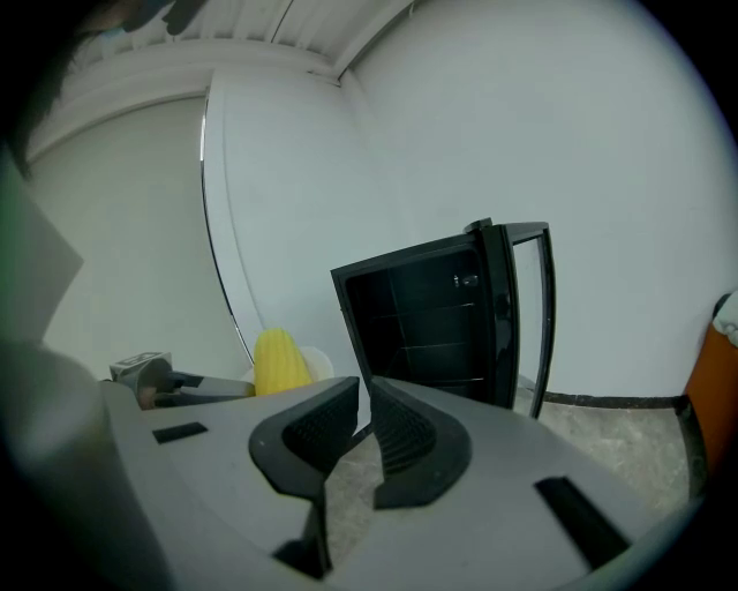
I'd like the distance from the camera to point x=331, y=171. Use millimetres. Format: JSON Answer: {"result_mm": 953}
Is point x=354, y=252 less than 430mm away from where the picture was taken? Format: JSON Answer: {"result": false}
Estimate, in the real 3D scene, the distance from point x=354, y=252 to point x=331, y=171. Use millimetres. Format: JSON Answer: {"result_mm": 545}
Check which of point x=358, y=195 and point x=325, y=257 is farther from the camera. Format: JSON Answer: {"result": "point x=358, y=195"}
